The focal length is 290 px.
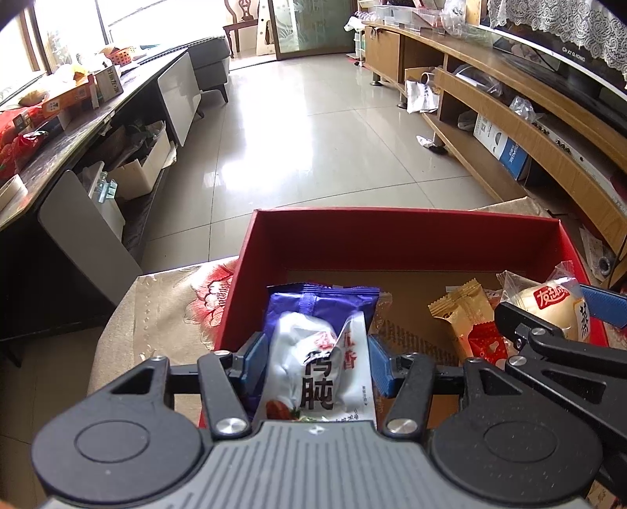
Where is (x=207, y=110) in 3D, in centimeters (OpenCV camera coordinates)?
(-58.5, -87.1, 131.9)

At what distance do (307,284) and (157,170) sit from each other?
715 mm

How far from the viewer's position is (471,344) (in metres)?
0.173

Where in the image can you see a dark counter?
(59, 129)

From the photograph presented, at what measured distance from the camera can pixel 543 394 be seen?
6.3cm

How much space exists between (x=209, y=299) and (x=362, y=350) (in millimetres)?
173

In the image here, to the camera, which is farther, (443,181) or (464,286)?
(443,181)

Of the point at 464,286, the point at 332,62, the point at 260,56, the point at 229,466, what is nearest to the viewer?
the point at 229,466

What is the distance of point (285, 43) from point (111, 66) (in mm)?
2053

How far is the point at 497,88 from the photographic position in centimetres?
49.6

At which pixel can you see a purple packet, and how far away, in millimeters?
[321,304], 185 millimeters

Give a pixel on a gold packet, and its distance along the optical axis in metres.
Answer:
[463,313], 0.198 metres

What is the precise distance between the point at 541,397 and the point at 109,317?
1.829 ft

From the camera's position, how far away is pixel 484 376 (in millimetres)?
82

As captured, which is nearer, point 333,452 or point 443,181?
point 333,452

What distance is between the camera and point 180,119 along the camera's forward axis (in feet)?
2.794

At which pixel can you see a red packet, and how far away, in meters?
[486,345], 0.170 meters

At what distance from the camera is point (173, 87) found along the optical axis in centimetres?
77.7

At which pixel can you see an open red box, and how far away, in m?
(392, 235), 0.235 m

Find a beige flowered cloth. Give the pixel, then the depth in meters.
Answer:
(169,313), 0.260 meters

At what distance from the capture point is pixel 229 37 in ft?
7.323

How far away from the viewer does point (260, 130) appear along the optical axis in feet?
3.501

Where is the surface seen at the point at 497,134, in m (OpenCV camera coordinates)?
(0.480, -0.362, 0.598)
